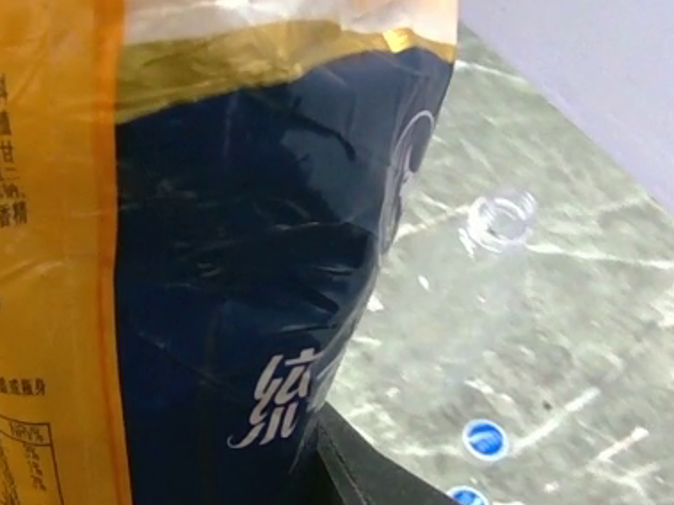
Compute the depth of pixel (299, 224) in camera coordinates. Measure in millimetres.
73 millimetres
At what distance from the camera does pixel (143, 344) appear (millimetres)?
71 millimetres
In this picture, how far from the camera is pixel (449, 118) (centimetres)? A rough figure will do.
75 centimetres
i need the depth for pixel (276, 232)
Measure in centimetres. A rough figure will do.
7 centimetres
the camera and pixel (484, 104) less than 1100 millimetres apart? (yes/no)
Yes
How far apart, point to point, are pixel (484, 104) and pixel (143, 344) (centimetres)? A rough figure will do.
73 centimetres
